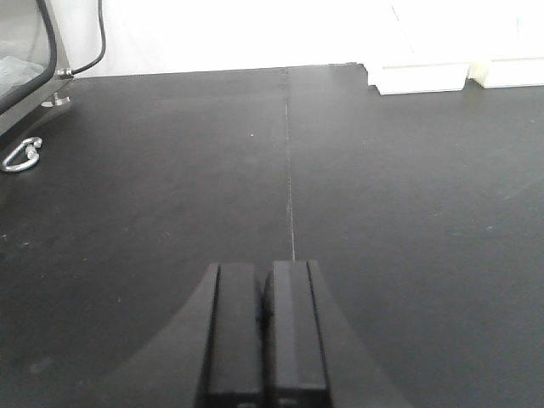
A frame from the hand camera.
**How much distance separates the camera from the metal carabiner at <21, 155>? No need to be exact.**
Maybe 57 centimeters.

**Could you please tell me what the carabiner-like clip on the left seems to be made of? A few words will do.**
Shiny silver metal

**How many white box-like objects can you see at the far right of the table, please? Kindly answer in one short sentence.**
There are two white box-like objects.

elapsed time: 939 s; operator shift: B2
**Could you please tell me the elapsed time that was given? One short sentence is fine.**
The elapsed time given is 939 s.

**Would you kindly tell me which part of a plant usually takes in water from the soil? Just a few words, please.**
The roots

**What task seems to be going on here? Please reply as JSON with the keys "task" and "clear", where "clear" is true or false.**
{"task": "unclear; the gripper is over a mostly empty table and doesn't seem to be holding anything", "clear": false}

